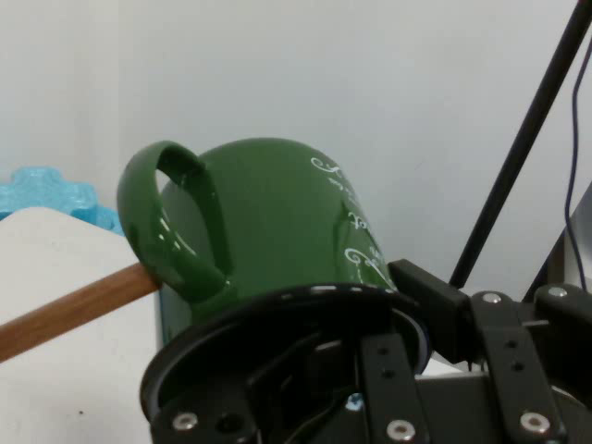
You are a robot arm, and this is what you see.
How far does the camera sit from the green mug seen at (268, 222), in cm? -> 15.4 cm
Give me the depth of point (555, 413). (in cm) -> 9.4 cm
Distance between the green mug seen at (268, 222) and point (326, 242) please
(in cm) -> 1.7 cm
I need to know which of point (578, 61) and point (485, 267) is farther from the camera. -> point (485, 267)
depth from camera for point (526, 153)
(in cm) -> 58.1 cm
What's the range from the camera to point (208, 421), in cm? -> 10.8 cm
camera to point (326, 242) distance pls
(in cm) -> 14.8 cm
Report the depth value at point (202, 387). (in cm) -> 11.9 cm
